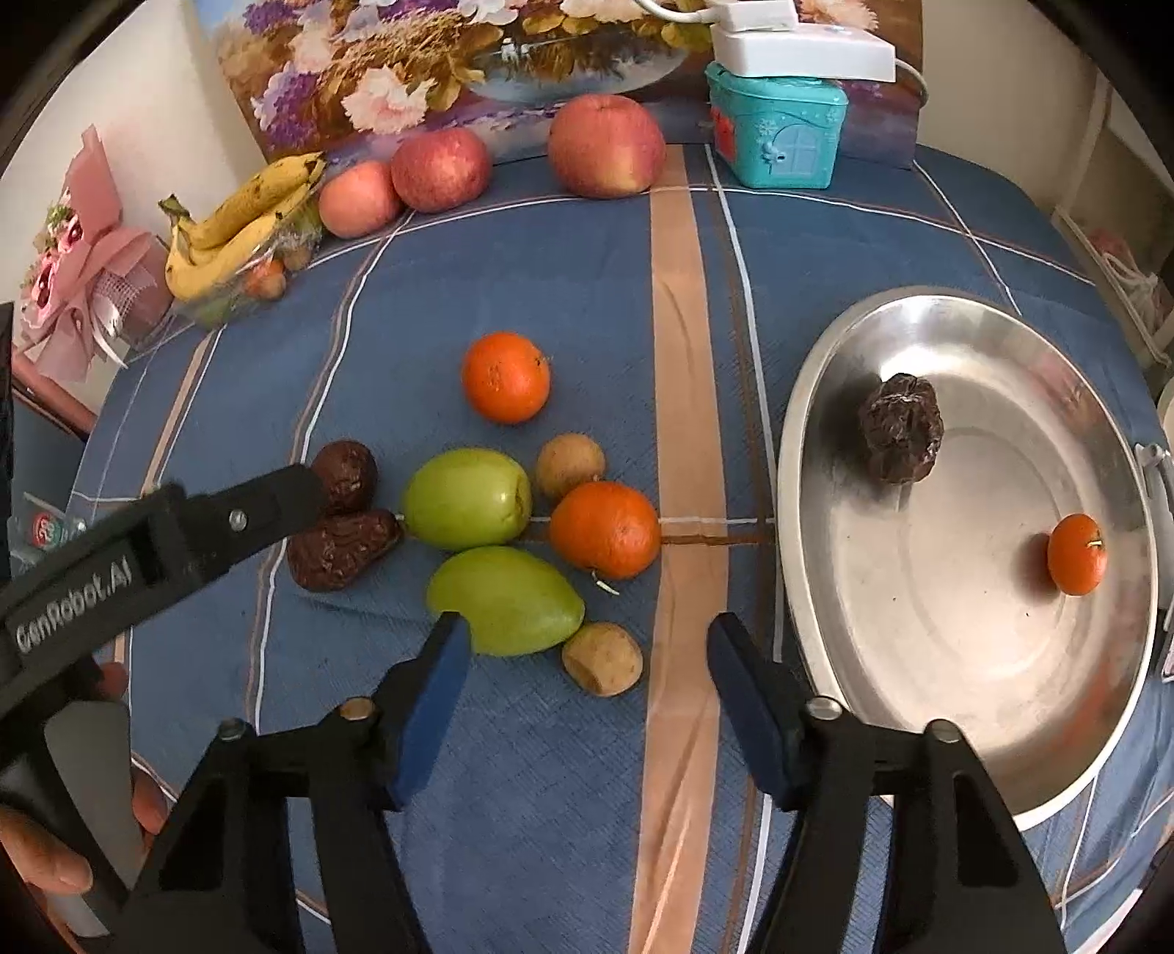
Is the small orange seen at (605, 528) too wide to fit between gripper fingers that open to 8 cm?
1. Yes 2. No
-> 2
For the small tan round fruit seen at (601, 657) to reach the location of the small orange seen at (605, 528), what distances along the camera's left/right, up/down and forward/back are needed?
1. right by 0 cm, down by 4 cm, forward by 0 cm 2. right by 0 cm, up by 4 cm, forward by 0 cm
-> 2
